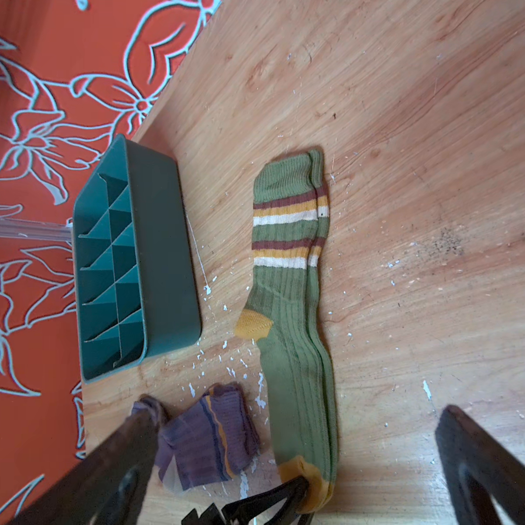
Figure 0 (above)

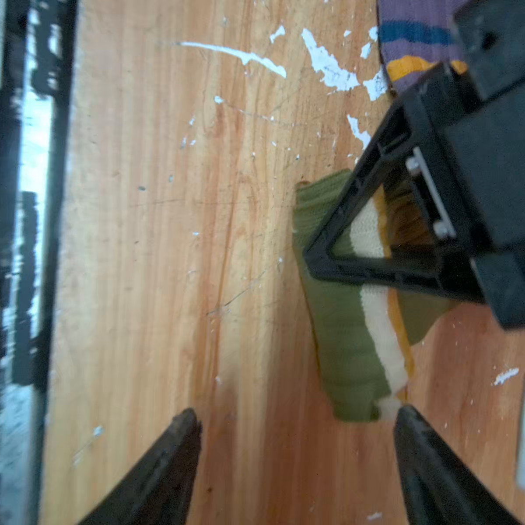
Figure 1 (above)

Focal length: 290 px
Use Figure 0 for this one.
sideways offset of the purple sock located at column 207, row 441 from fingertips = 11.5 cm left.
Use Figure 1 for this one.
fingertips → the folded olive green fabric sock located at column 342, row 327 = 5.1 cm.
